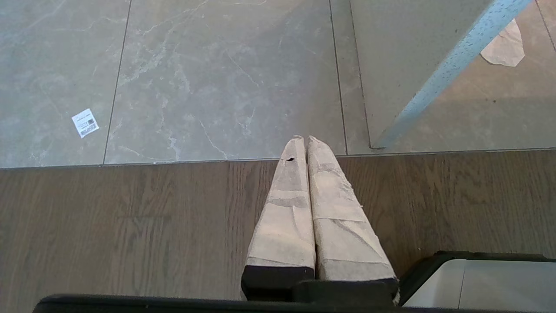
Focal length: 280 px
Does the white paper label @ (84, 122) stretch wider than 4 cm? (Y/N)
Y
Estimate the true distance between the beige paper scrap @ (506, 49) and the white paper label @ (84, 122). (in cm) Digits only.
119.1
